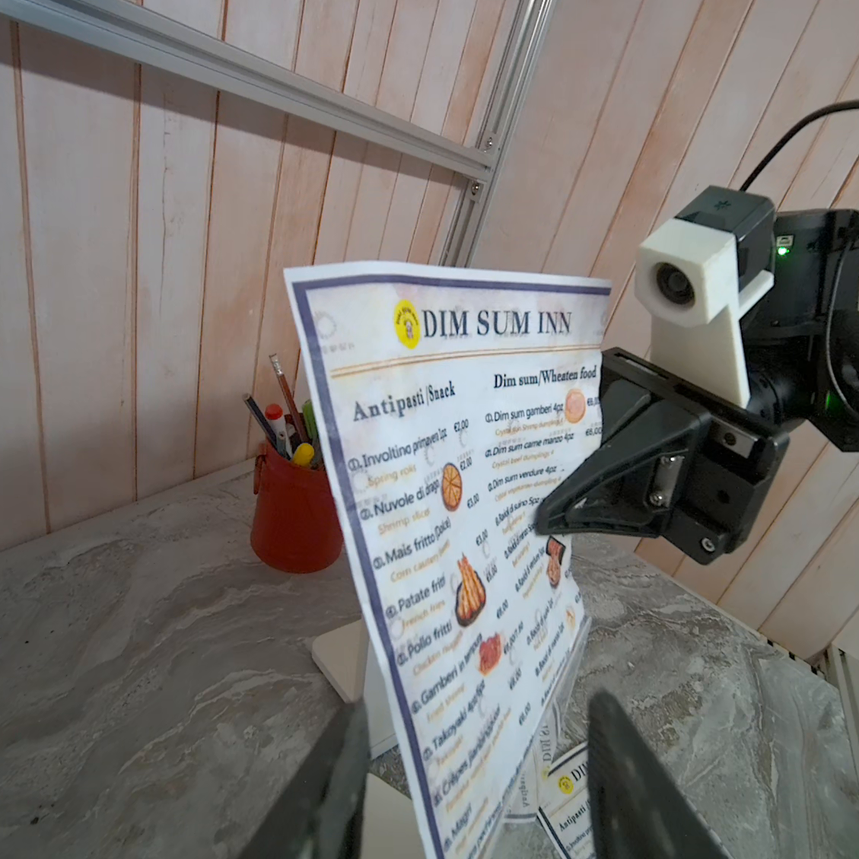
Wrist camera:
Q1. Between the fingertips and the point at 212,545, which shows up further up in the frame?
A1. the point at 212,545

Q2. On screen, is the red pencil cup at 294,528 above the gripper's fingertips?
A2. yes

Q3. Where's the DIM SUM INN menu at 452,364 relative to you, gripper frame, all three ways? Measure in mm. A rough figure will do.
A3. left 8 millimetres / up 31 millimetres / forward 91 millimetres

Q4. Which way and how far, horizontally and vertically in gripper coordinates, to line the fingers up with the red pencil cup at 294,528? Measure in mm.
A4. left 167 millimetres / down 202 millimetres

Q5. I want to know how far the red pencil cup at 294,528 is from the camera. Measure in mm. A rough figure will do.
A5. about 469 millimetres

